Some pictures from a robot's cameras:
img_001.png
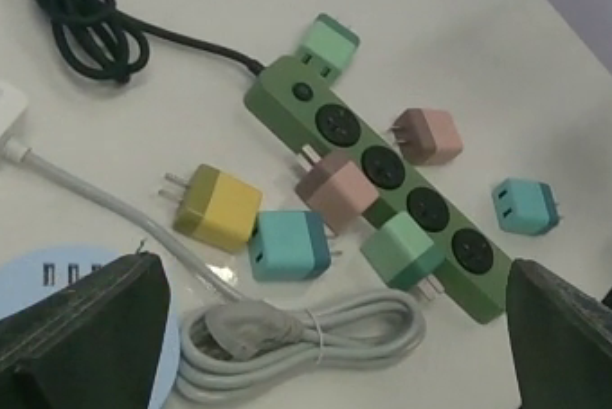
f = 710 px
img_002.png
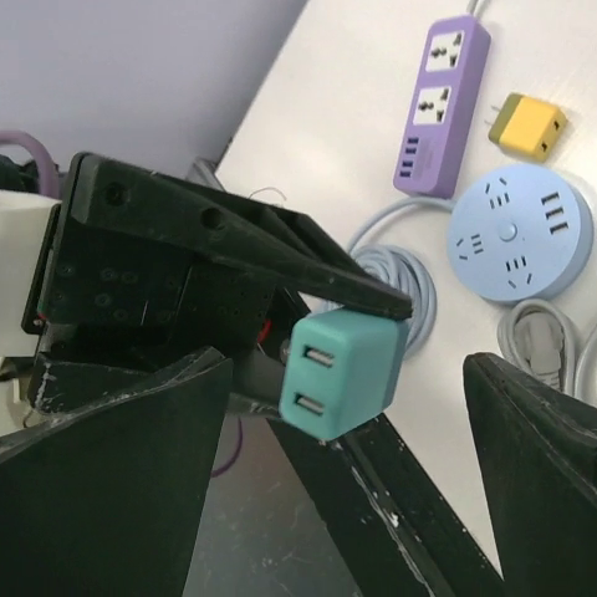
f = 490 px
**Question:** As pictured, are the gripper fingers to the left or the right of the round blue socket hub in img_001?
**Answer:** right

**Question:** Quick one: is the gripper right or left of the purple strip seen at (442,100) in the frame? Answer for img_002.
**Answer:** left

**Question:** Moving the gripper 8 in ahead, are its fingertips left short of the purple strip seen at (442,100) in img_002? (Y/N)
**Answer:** Y

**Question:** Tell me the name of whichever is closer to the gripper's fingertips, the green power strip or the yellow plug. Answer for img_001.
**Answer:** the yellow plug

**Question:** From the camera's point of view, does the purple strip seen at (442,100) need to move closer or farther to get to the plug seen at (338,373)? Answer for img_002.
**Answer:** closer

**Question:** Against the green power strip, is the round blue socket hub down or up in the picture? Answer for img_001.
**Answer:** down

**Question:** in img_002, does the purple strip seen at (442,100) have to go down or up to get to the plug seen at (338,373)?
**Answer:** down

